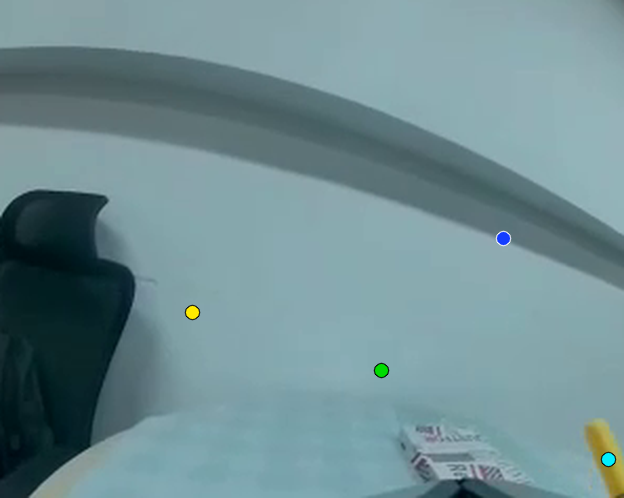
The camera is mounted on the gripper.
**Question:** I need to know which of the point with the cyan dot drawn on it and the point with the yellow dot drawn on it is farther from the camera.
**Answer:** the point with the yellow dot drawn on it

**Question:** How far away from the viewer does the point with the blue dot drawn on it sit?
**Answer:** approximately 940mm

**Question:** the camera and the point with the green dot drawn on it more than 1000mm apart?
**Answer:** nope

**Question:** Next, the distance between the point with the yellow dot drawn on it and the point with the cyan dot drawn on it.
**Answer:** approximately 889mm

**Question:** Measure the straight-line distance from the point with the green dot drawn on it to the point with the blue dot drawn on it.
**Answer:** approximately 604mm

